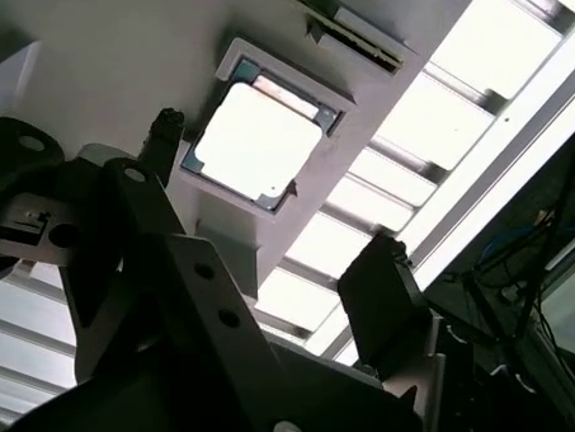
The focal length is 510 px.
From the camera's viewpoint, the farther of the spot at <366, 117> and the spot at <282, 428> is the spot at <366, 117>.
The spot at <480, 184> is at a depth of 256 millimetres.
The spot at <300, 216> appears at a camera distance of 248 millimetres.
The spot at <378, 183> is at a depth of 251 millimetres.
